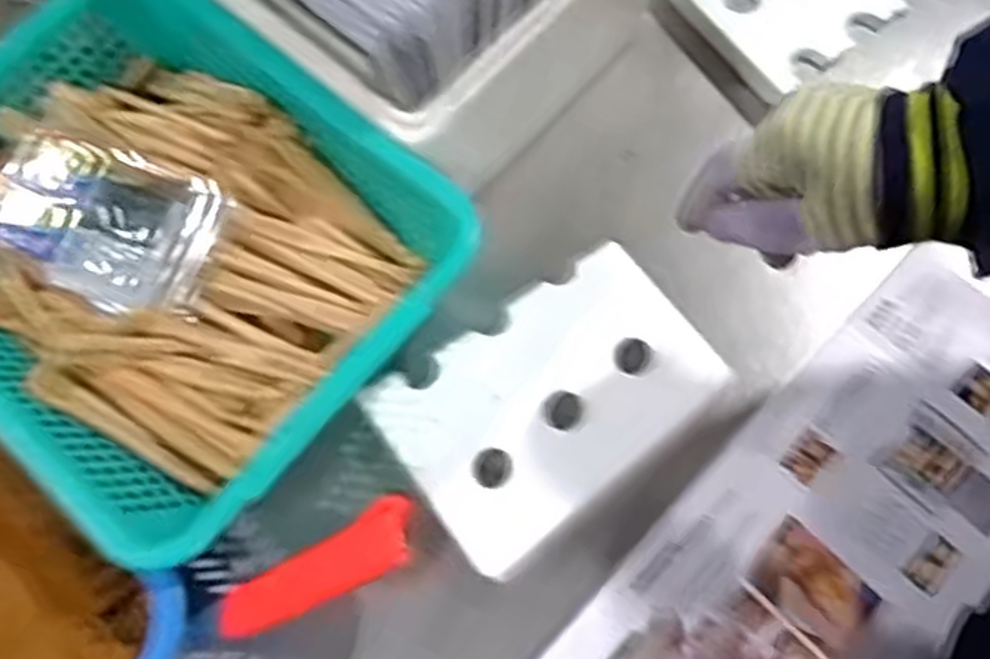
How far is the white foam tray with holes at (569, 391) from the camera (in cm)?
58.0
